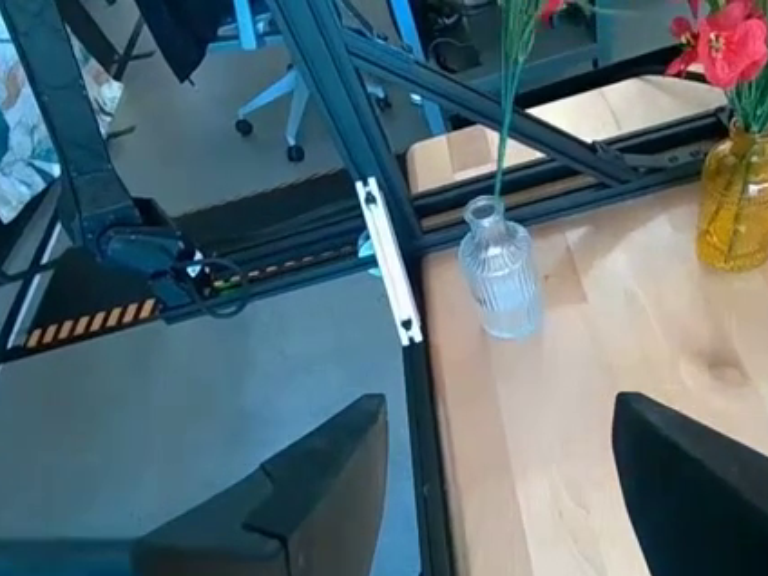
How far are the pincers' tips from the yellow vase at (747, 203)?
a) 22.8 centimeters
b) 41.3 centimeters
b) 41.3 centimeters
